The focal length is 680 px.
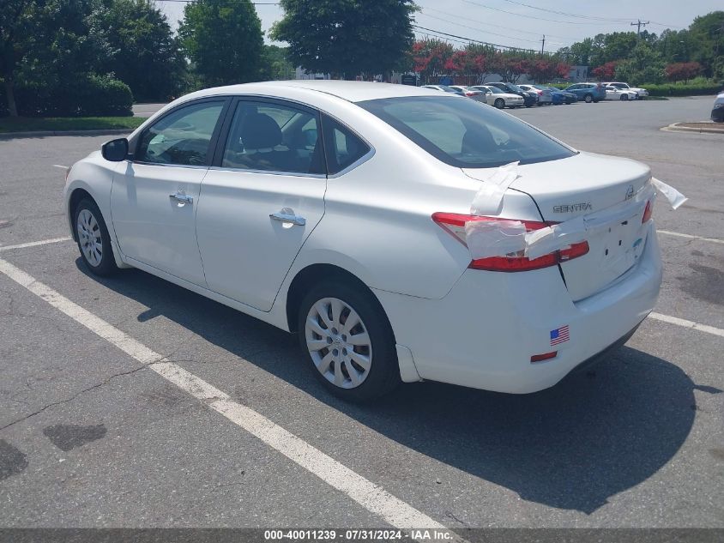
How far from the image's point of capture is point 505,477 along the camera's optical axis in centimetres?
321

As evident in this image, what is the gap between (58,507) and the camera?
2.98m

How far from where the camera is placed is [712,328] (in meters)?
4.98

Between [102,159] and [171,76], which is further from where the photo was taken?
[171,76]

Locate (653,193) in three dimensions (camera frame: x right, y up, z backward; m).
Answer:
(1.71, 0.46, -3.99)

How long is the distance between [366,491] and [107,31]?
41.8m

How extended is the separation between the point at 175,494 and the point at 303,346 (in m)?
1.22

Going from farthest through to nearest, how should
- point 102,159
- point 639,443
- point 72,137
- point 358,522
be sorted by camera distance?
point 72,137 → point 102,159 → point 639,443 → point 358,522

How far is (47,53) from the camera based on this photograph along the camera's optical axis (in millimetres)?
21459

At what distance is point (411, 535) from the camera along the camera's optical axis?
2818 millimetres

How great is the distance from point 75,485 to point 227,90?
275 centimetres

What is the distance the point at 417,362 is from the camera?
343 centimetres

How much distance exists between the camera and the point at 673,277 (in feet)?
20.3

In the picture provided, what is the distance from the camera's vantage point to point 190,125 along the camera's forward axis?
4.91 m

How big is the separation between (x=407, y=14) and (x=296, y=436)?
5024 centimetres

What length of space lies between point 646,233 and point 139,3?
155 ft

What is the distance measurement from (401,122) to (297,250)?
36.9 inches

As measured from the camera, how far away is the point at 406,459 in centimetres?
336

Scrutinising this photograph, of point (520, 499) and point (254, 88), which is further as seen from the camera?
point (254, 88)

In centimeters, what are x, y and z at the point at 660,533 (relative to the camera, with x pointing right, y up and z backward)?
(123, -108, -282)

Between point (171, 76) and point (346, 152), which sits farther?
point (171, 76)

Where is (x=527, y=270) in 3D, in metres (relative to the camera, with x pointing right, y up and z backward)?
(0.75, 0.00, -3.08)

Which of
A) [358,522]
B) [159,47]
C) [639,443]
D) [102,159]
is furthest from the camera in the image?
[159,47]
